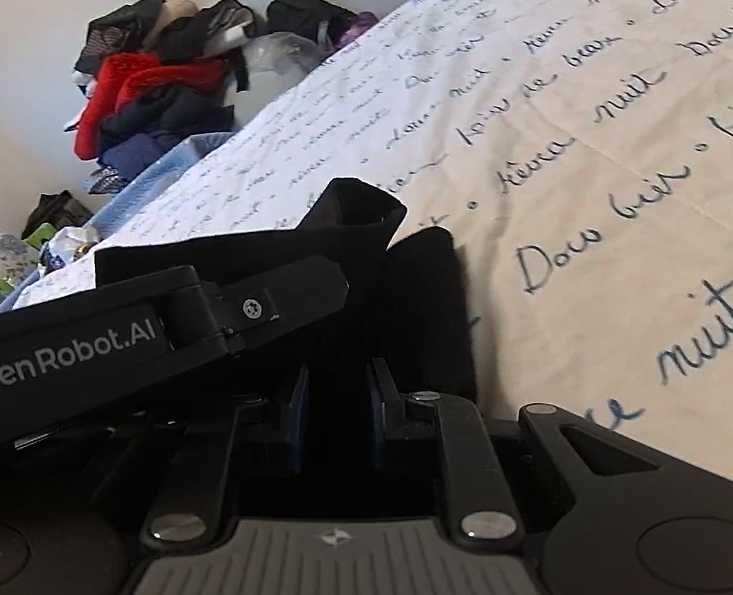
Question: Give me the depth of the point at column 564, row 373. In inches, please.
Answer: Estimated at 5.7 in.

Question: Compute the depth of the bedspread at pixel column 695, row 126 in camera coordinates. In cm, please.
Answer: I'd estimate 17.0 cm.

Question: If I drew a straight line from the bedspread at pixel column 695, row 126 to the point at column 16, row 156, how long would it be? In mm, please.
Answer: Straight line: 3136 mm.

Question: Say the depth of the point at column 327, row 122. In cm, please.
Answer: About 48.1 cm from the camera.

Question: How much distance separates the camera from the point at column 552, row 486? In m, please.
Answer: It's 0.071 m away.

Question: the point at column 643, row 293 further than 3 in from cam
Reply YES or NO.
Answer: YES

